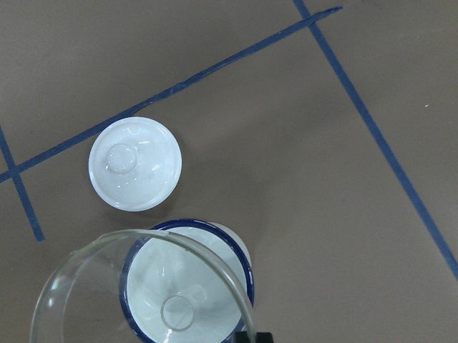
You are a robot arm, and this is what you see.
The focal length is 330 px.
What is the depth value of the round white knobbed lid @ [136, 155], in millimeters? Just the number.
347

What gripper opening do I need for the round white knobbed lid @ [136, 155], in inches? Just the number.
4.1

